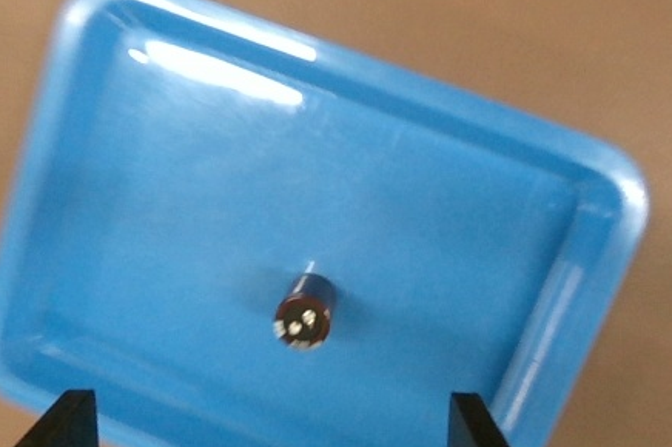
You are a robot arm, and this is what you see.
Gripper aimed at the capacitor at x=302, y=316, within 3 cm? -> Yes
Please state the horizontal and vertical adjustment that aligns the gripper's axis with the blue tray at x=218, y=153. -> 4.4 cm to the left, 7.3 cm up
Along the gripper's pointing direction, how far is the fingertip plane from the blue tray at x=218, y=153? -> Roughly 19.3 cm
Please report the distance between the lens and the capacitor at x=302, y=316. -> Roughly 30.7 cm
